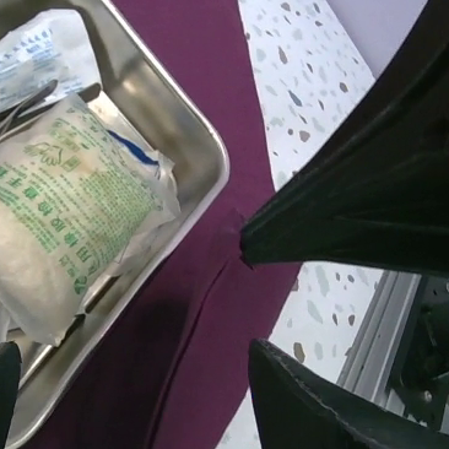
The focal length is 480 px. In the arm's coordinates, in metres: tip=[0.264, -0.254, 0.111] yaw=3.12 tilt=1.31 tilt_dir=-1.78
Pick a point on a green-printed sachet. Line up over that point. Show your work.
Green-printed sachet: at (43, 216)
Spot straight below the gripper: (43, 382)
Gap right in the image ≈ -0.014 m
Gap up in the image ≈ 0.070 m
Image right, in the arm's axes = (cos(yaw), sin(yaw)) = (cos(3.12), sin(3.12)) = (-1.000, 0.022)
Image up, in the arm's axes = (-sin(yaw), cos(yaw)) = (-0.022, -1.000)
Move = gap right × image right + gap up × image up = -0.014 × (-1.000, 0.022) + 0.070 × (-0.022, -1.000) = (0.012, -0.070) m
Goal = tip + move = (0.264, -0.254) + (0.012, -0.070) = (0.276, -0.324) m
Distance to move = √(0.012² + (-0.070)²) = 0.071 m
Lined up to begin with (within 0.02 m)? 0.071 ≥ 0.02, so no
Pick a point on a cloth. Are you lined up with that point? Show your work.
Cloth: at (166, 388)
Spot straight below the gripper: (43, 382)
Gap right in the image ≈ 0.086 m
Gap up in the image ≈ 0.010 m
Image right, in the arm's axes = (cos(yaw), sin(yaw)) = (cos(3.12), sin(3.12)) = (-1.000, 0.022)
Image up, in the arm's axes = (-sin(yaw), cos(yaw)) = (-0.022, -1.000)
Move = gap right × image right + gap up × image up = 0.086 × (-1.000, 0.022) + 0.010 × (-0.022, -1.000) = (-0.086, -0.008) m
Goal = tip + move = (0.264, -0.254) + (-0.086, -0.008) = (0.178, -0.262) m
Distance to move = √((-0.086)² + (-0.008)²) = 0.086 m
Lined up (within 0.02 m)? 0.086 ≥ 0.02, so no
